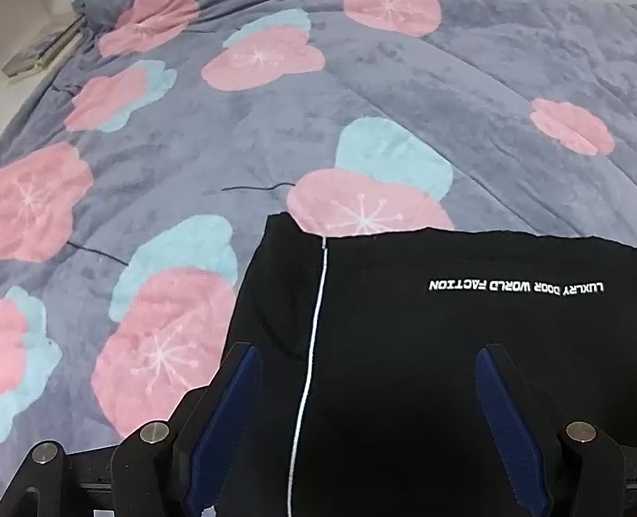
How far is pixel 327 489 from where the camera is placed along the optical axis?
11.27 inches

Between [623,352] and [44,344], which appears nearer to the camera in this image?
[623,352]

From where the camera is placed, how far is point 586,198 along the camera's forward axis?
47.0 cm

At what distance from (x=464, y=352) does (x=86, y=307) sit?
449mm

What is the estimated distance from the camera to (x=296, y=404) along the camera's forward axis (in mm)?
326

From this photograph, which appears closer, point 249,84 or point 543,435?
point 543,435

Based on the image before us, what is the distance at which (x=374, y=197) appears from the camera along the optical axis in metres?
0.516

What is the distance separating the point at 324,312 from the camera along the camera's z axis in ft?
1.244

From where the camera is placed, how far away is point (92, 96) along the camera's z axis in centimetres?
70.2

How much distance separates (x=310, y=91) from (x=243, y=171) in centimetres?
18.2

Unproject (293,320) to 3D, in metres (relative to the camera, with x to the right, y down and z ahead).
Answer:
(-0.023, 0.056, 0.367)

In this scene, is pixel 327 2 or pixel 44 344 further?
pixel 327 2

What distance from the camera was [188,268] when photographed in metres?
0.486

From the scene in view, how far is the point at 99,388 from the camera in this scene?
41.0 cm

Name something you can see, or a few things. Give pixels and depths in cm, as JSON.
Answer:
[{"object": "grey blanket", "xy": [447, 109], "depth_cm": 56.9}]

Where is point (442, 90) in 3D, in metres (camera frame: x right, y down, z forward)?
(0.192, -0.268, 0.590)

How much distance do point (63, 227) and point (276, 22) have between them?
0.571 metres

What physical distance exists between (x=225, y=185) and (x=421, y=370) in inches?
14.20
